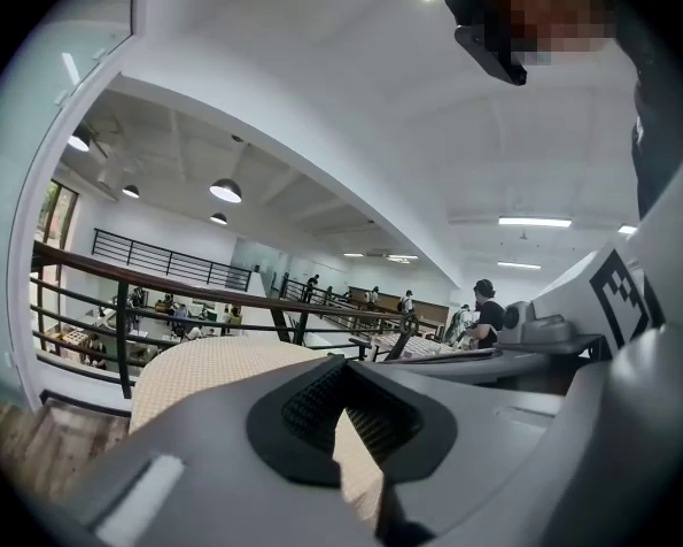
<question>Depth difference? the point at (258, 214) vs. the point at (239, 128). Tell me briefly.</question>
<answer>The gap is 5.82 m.</answer>
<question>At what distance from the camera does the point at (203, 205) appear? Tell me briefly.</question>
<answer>5.34 m from the camera.</answer>
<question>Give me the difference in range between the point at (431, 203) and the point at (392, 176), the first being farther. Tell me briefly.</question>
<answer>That's about 1.15 m.</answer>
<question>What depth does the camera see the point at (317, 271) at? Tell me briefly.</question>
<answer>That's 8.41 m.</answer>
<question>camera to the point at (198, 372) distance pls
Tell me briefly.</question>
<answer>Maybe 0.54 m.</answer>
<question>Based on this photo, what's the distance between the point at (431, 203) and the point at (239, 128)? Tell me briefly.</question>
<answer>3.86 m</answer>
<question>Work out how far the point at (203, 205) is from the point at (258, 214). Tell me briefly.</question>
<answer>About 2.27 m, straight-line.</answer>
